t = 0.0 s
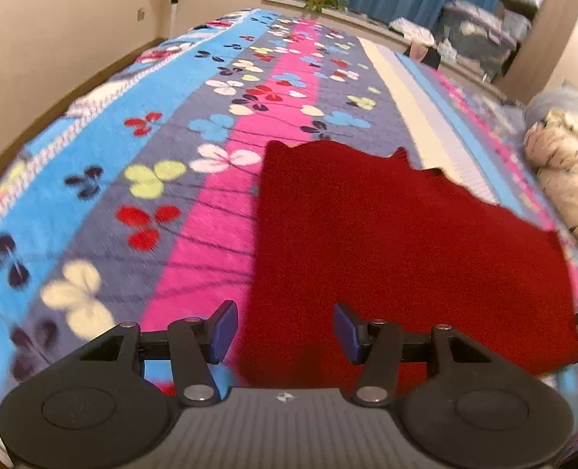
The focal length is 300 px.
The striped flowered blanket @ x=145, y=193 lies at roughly 27cm from the camera.
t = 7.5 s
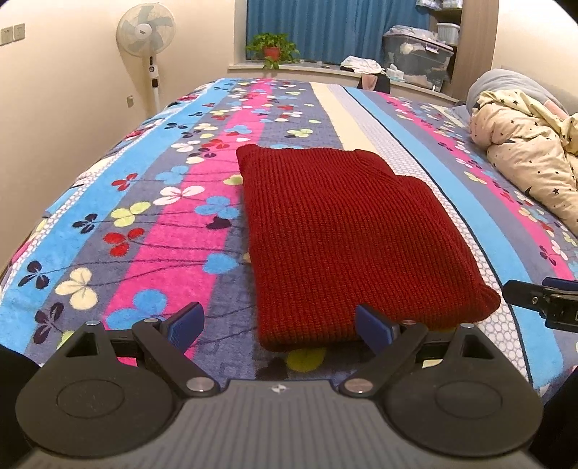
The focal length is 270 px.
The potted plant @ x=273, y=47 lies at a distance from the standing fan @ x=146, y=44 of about 101cm.
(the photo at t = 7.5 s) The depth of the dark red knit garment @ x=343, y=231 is 25cm.
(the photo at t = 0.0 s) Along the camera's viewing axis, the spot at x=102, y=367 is 6cm out.
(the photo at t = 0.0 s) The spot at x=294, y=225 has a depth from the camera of 28cm.
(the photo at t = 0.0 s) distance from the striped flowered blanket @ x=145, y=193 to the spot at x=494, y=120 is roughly 149cm
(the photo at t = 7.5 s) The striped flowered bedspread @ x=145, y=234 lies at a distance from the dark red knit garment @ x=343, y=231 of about 26cm.
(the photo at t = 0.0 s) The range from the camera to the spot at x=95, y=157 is 29cm.
